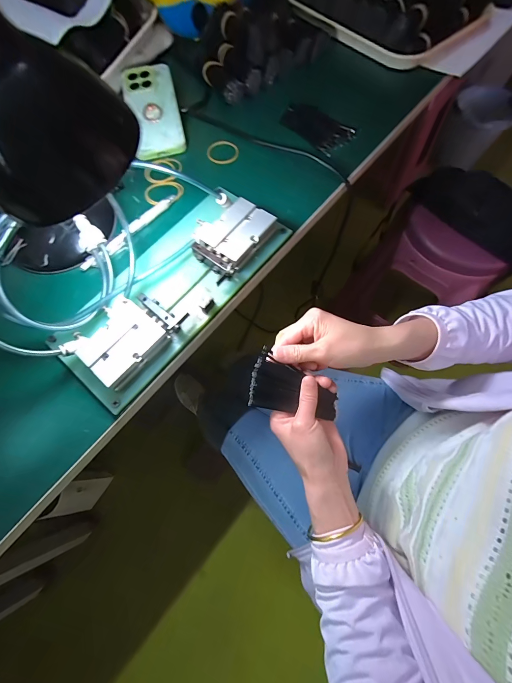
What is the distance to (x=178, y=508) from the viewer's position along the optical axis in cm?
91.2

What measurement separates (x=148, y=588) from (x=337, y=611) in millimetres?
727

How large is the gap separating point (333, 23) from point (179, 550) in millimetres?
1232

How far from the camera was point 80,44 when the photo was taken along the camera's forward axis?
387 millimetres

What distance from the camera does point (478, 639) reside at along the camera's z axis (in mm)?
155

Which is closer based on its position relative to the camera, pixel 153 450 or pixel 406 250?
pixel 406 250

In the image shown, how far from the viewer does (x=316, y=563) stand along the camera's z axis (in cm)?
27.1

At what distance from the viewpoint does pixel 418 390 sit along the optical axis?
0.403m

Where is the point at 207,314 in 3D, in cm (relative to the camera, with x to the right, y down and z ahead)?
(-5.3, -2.9, 31.3)

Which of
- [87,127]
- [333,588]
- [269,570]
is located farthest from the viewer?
[269,570]

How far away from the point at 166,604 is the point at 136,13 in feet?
3.953

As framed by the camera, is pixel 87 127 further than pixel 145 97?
No

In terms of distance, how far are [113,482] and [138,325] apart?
34.02 inches

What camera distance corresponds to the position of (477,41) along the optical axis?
468mm

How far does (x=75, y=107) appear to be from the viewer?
17.8 centimetres

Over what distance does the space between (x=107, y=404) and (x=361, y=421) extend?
0.383 meters

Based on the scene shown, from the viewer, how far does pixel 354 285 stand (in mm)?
924

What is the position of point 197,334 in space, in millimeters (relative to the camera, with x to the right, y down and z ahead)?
(-63, -8, 313)

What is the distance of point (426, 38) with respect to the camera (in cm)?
42.6

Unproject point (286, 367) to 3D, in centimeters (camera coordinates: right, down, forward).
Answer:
(3.2, 2.7, 30.3)

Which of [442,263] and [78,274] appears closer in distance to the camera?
[78,274]

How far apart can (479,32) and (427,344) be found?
0.564m

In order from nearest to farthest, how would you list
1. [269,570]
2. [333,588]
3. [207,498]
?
1. [333,588]
2. [269,570]
3. [207,498]
